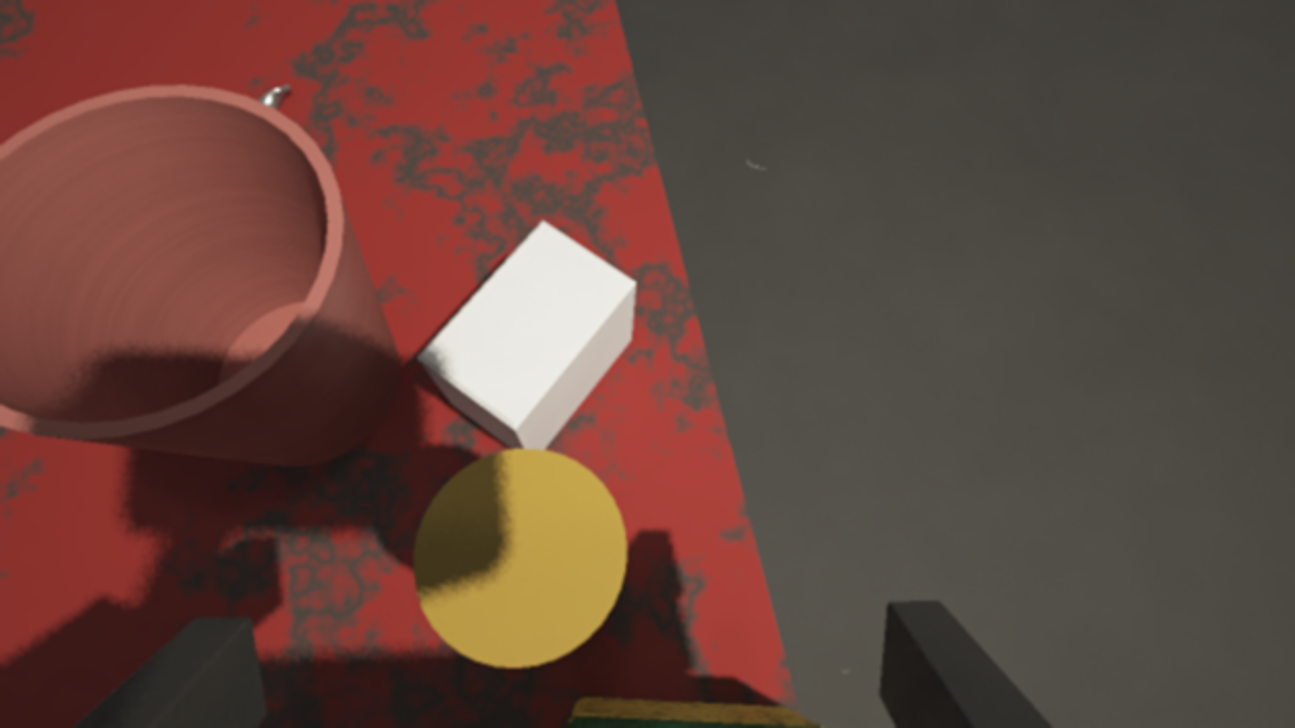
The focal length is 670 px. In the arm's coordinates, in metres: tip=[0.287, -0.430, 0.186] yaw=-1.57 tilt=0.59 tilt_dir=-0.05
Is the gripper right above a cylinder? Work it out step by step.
Cylinder: pixel (519, 557)
Going straight down, the gripper lands at: (590, 637)
Error right in the image: about -0.009 m
Error up in the image: about 0.016 m
Image right, in the arm's axes = (cos(yaw), sin(yaw)) = (cos(-1.57), sin(-1.57)) = (0.001, -1.000)
Image up, in the arm's axes = (-sin(yaw), cos(yaw)) = (1.000, 0.001)
Move = error right * image right + error up * image up = -0.009 * (0.001, -1.000) + 0.016 * (1.000, 0.001) = (0.016, 0.009) m
Goal = tip + move = (0.287, -0.430) + (0.016, 0.009) = (0.303, -0.421) m
Distance to move = sqrt(0.016^2 + 0.009^2) = 0.018 m
Lined up (within 0.02 m)? 0.018 < 0.02, so yes
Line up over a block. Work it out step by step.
Block: pixel (533, 338)
Going straight down, the gripper lands at: (590, 637)
Error right in the image: about -0.014 m
Error up in the image: about 0.073 m
Image right, in the arm's axes = (cos(yaw), sin(yaw)) = (cos(-1.57), sin(-1.57)) = (0.001, -1.000)
Image up, in the arm's axes = (-sin(yaw), cos(yaw)) = (1.000, 0.001)
Move = error right * image right + error up * image up = -0.014 * (0.001, -1.000) + 0.073 * (1.000, 0.001) = (0.073, 0.014) m
Goal = tip + move = (0.287, -0.430) + (0.073, 0.014) = (0.360, -0.416) m
Distance to move = sqrt(0.073^2 + 0.014^2) = 0.074 m
Lined up already (within 0.02 m)? 0.074 >= 0.02, so no
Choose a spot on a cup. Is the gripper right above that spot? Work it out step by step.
Cup: pixel (185, 284)
Going straight down, the gripper lands at: (590, 637)
Error right in the image: about -0.111 m
Error up in the image: about 0.095 m
Image right, in the arm's axes = (cos(yaw), sin(yaw)) = (cos(-1.57), sin(-1.57)) = (0.001, -1.000)
Image up, in the arm's axes = (-sin(yaw), cos(yaw)) = (1.000, 0.001)
Move = error right * image right + error up * image up = -0.111 * (0.001, -1.000) + 0.095 * (1.000, 0.001) = (0.095, 0.111) m
Goal = tip + move = (0.287, -0.430) + (0.095, 0.111) = (0.382, -0.319) m
Distance to move = sqrt(0.095^2 + 0.111^2) = 0.146 m
Lined up (within 0.02 m)? 0.146 >= 0.02, so no
